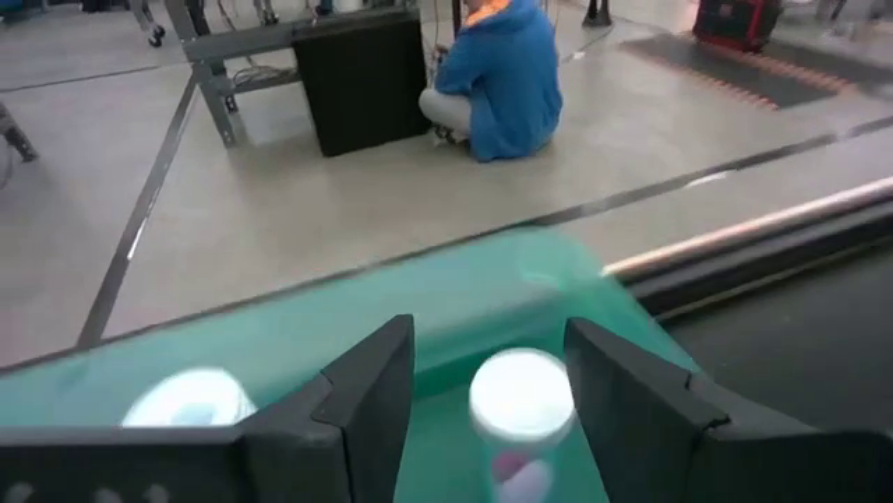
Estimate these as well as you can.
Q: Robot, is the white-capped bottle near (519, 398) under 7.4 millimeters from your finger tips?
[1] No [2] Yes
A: 1
